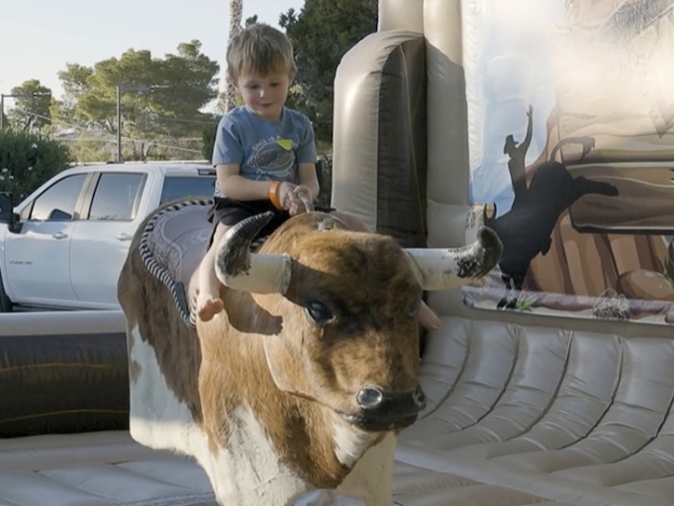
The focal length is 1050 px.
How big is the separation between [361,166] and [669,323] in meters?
1.65

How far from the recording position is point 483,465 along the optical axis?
4055mm

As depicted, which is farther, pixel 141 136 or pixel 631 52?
pixel 141 136

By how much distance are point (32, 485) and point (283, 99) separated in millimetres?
1787

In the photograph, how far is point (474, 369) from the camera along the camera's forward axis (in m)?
4.97

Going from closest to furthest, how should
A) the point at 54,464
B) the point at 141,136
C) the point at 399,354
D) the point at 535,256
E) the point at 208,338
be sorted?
the point at 399,354 → the point at 208,338 → the point at 54,464 → the point at 535,256 → the point at 141,136

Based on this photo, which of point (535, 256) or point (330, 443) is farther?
point (535, 256)

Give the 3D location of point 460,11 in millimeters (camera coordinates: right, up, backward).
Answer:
(606, 1186, -5199)

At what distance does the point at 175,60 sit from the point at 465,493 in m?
39.0

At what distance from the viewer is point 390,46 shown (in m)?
5.22

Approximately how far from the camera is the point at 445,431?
180 inches

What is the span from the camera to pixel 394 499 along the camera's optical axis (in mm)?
3477

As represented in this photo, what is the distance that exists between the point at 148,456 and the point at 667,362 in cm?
214

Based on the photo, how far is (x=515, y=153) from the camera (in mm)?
5014

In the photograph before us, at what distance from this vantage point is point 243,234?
203 centimetres

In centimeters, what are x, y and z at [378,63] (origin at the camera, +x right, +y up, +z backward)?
(20, 92, -514)

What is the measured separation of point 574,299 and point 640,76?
101cm

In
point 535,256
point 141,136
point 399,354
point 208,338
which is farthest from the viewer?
point 141,136

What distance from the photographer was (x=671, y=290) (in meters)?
4.41

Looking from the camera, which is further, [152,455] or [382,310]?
[152,455]

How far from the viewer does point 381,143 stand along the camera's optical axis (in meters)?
5.16

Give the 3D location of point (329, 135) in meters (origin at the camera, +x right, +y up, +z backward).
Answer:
(-0.11, 1.65, -14.88)

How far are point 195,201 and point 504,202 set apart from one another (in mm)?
2352
